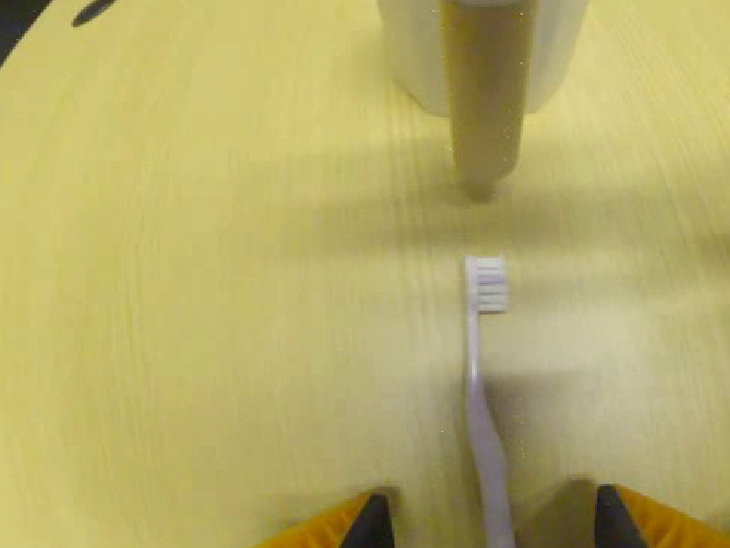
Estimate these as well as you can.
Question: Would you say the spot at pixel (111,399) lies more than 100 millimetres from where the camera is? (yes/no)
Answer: Yes.

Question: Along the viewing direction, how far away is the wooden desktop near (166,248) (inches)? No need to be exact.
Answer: 8 inches.

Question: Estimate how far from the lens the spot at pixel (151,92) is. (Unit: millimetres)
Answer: 252 millimetres.

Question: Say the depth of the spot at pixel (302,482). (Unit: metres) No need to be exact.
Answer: 0.17 metres.

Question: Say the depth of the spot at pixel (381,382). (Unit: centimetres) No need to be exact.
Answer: 17 centimetres.

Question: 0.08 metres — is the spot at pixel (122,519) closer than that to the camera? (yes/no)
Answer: No.

